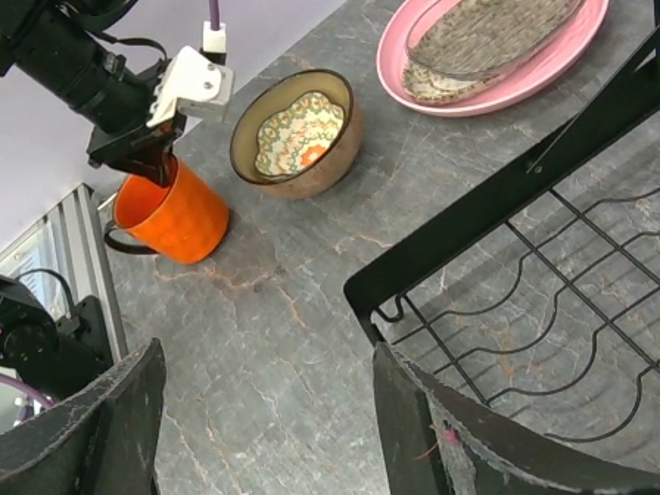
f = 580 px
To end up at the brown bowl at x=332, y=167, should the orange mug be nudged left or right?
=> Right.
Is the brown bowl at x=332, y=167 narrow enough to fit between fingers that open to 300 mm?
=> Yes.
